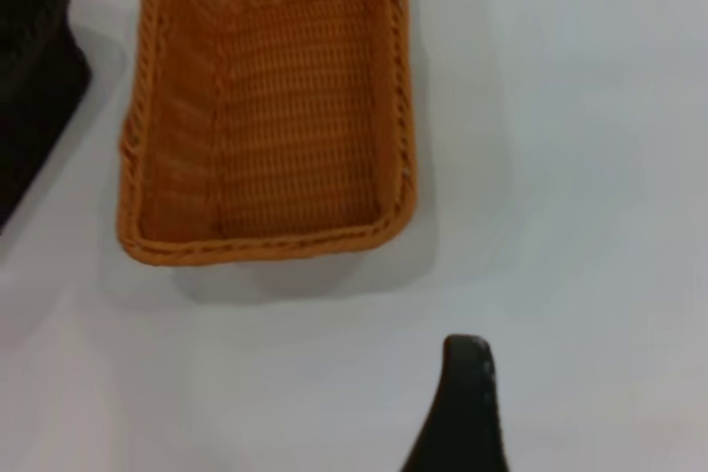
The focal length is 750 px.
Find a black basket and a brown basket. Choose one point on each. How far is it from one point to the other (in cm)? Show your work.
Black basket: pixel (44, 73), depth ≈ 58.9 cm
Brown basket: pixel (268, 143), depth ≈ 59.3 cm
Offset in the image plane ≈ 18.1 cm
Depth offset = 59.3 − 58.9 = 0.4 cm
Distance = √(offset in the image plane² + depth offset²) = √(18.1² + 0.4²) = 18.1 cm
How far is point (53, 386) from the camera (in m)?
0.542
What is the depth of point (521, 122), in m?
0.577
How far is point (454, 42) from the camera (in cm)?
61.7
